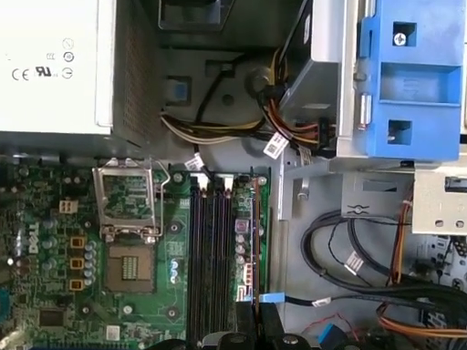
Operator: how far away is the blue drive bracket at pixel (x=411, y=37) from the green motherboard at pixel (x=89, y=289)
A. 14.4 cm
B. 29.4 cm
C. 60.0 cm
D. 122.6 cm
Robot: B. 29.4 cm
